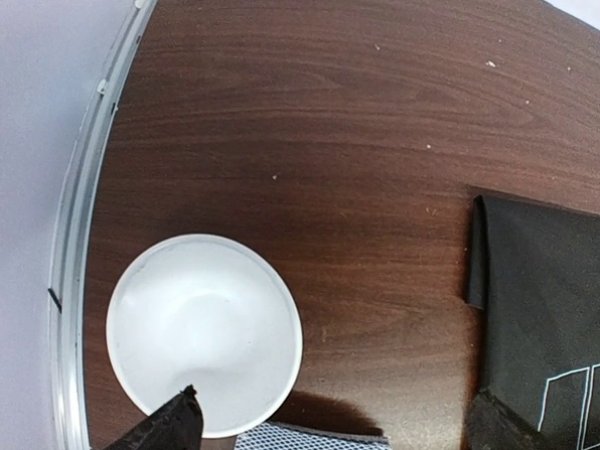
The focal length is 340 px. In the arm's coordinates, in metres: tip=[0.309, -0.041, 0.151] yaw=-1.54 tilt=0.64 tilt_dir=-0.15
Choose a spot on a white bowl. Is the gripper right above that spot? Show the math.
White bowl: at (202, 314)
Where the gripper would land: (310, 355)
Error right in the image ~ -0.074 m
Error up in the image ~ 0.027 m
Image right, in the arm's axes = (cos(yaw), sin(yaw)) = (cos(-1.54), sin(-1.54)) = (0.031, -1.000)
Image up, in the arm's axes = (-sin(yaw), cos(yaw)) = (1.000, 0.031)
Move = error right * image right + error up * image up = -0.074 * (0.031, -1.000) + 0.027 * (1.000, 0.031) = (0.025, 0.075) m
Goal = tip + move = (0.309, -0.041) + (0.025, 0.075) = (0.334, 0.034) m
Length of the move = sqrt(0.025**2 + 0.075**2) = 0.079 m
Lined up (within 0.02 m)? 0.079 >= 0.02, so no
